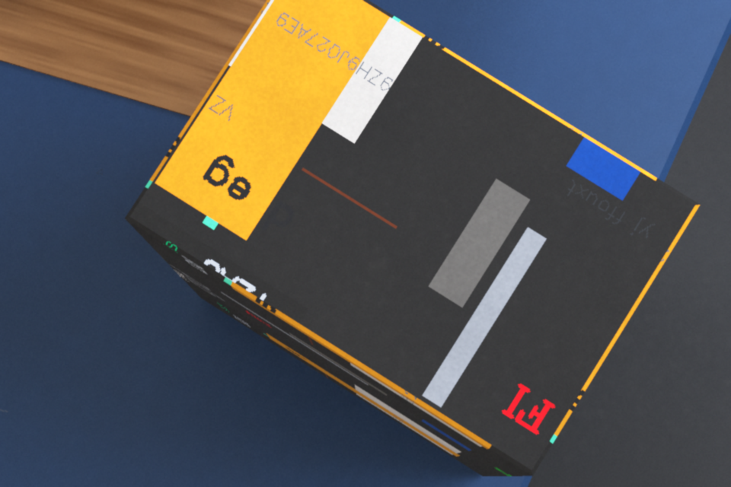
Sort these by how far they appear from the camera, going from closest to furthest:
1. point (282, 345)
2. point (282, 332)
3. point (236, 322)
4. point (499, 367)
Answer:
point (499, 367)
point (282, 332)
point (282, 345)
point (236, 322)

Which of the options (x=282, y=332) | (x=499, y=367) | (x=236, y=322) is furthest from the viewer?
(x=236, y=322)

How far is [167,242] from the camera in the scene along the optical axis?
36.9 cm

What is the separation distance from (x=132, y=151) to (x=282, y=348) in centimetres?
7.1

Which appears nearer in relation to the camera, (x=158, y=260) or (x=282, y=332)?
(x=282, y=332)

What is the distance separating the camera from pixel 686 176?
1.365m

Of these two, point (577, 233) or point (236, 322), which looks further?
point (236, 322)

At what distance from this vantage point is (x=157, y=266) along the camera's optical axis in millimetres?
537

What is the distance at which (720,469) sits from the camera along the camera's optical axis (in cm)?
134.0

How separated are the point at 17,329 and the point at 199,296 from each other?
0.174ft

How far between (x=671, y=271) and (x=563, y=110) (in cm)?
83.2

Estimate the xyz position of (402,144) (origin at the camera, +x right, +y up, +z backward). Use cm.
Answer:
(0.7, 1.9, -37.1)

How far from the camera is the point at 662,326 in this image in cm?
135.2

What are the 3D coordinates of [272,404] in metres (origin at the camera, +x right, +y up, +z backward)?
(-0.026, -0.045, -0.532)

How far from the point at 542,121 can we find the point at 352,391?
15.9 centimetres

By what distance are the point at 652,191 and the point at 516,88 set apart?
0.581ft

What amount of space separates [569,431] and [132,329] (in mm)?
842

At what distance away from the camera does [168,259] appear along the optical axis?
1.400 ft

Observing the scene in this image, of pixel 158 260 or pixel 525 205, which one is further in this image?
pixel 158 260

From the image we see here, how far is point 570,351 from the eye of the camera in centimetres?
36.6

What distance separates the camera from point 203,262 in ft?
1.208

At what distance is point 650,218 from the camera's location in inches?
14.52

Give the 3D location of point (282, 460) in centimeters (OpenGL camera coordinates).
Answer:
(-2.3, -6.0, -53.0)
